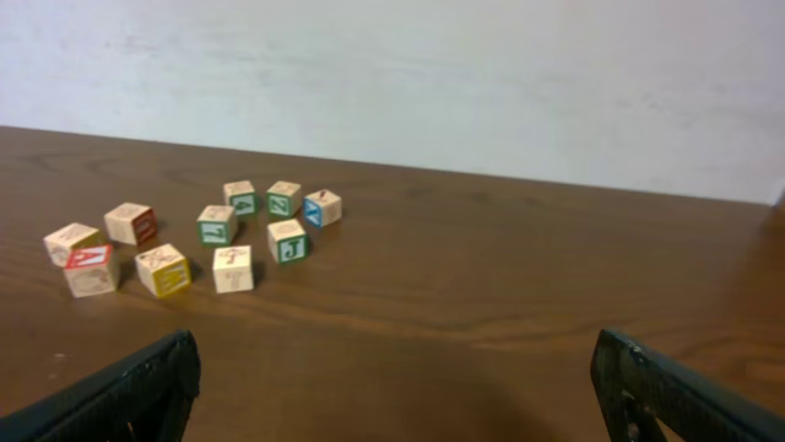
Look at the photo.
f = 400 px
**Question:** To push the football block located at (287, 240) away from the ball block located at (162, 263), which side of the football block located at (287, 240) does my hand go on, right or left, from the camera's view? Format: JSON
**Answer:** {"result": "left"}

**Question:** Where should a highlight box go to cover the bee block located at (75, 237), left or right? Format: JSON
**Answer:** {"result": "left"}

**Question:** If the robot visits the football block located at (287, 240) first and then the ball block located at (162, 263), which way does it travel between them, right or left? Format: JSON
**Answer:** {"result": "left"}

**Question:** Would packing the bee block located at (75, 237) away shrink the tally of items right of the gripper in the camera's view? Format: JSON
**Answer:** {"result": "no"}

